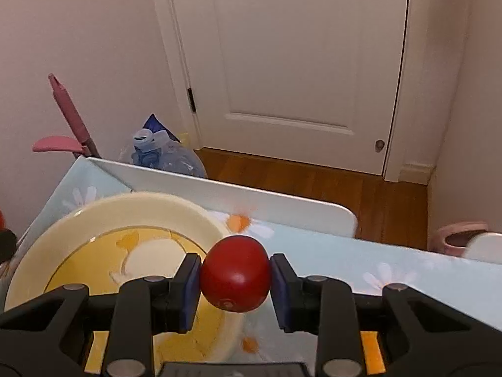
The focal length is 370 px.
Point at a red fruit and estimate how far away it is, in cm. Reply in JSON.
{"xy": [234, 273], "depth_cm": 12.5}
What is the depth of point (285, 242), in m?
0.31
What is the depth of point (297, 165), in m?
1.47
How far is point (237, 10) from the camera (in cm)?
110.6
